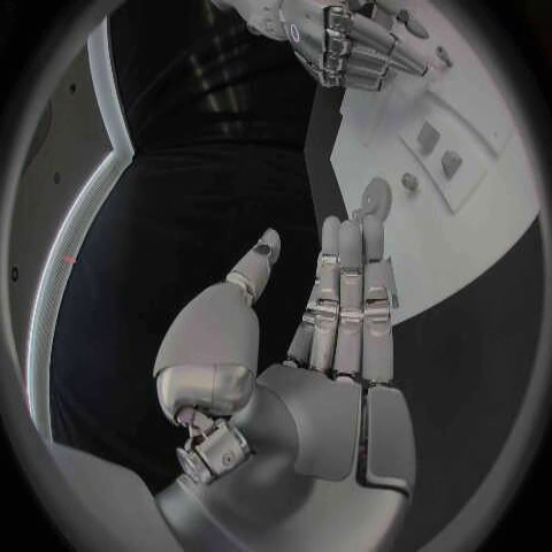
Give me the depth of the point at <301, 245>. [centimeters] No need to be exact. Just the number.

91

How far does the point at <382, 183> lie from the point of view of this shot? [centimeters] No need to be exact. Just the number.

18

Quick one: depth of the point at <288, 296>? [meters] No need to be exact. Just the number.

0.80

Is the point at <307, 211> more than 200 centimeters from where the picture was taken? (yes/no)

No.

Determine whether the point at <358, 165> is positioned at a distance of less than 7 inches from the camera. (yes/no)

No.

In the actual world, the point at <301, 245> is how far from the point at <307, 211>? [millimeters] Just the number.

231

